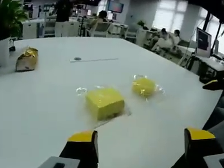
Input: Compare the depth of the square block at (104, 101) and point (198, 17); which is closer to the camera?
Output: square block at (104, 101)
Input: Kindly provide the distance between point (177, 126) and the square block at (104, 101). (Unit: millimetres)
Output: 216
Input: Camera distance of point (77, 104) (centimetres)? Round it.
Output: 33
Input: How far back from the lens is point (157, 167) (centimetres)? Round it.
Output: 19
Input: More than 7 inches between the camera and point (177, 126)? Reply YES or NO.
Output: YES.
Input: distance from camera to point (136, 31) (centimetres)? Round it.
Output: 391
